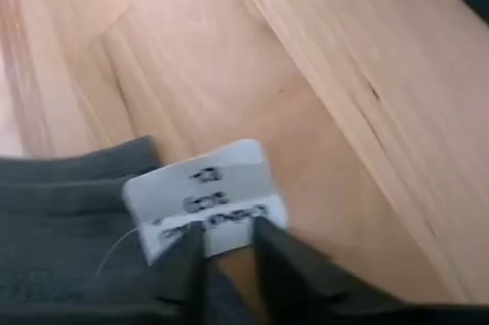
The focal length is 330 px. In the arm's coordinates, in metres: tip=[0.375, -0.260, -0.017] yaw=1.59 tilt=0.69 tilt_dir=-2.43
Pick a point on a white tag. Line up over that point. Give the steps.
White tag: at (207, 197)
Spot straight below the gripper: (229, 241)
Offset right in the picture ≈ -0.003 m
Offset up in the picture ≈ 0.014 m
Picture right, in the arm's axes = (cos(yaw), sin(yaw)) = (cos(1.59), sin(1.59)) = (-0.019, 1.000)
Picture up, in the arm's axes = (-sin(yaw), cos(yaw)) = (-1.000, -0.019)
Move = offset right · picture right + offset up · picture up = -0.003 · (-0.019, 1.000) + 0.014 · (-1.000, -0.019) = (-0.014, -0.003) m
Goal = tip + move = (0.375, -0.260) + (-0.014, -0.003) = (0.361, -0.263) m
Distance to move = √((-0.014)² + (-0.003)²) = 0.014 m
Lined up to begin with (within 0.02 m)? 0.014 < 0.02, so yes
